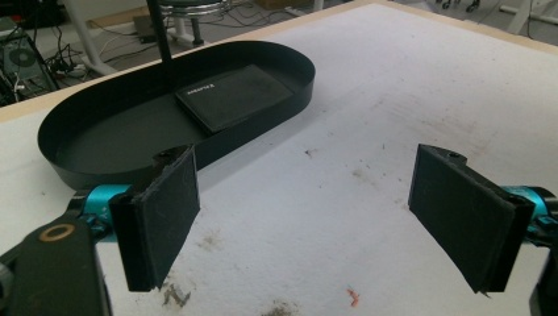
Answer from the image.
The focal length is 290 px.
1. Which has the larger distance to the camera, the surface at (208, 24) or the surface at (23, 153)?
From the camera's viewpoint, the farther of the surface at (208, 24) and the surface at (23, 153) is the surface at (208, 24).
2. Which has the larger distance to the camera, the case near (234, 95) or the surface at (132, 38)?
From the camera's viewpoint, the farther of the case near (234, 95) and the surface at (132, 38) is the surface at (132, 38).
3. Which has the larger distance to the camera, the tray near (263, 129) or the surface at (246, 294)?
From the camera's viewpoint, the farther of the tray near (263, 129) and the surface at (246, 294) is the tray near (263, 129).
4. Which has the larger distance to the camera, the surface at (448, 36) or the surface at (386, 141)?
From the camera's viewpoint, the farther of the surface at (448, 36) and the surface at (386, 141) is the surface at (448, 36).
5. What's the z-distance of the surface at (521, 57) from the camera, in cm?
The estimated depth of the surface at (521, 57) from the camera is 46.7 cm.
